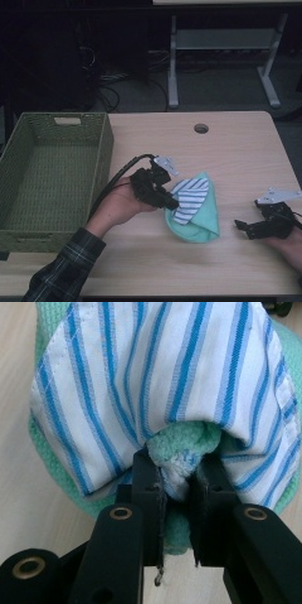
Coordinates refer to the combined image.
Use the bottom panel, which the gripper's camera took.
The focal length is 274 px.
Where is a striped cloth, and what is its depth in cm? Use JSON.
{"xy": [158, 371], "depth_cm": 7.8}
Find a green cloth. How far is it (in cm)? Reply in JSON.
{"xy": [176, 449], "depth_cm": 8.7}
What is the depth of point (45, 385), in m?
0.088
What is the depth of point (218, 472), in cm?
8.5
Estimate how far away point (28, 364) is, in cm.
21.8
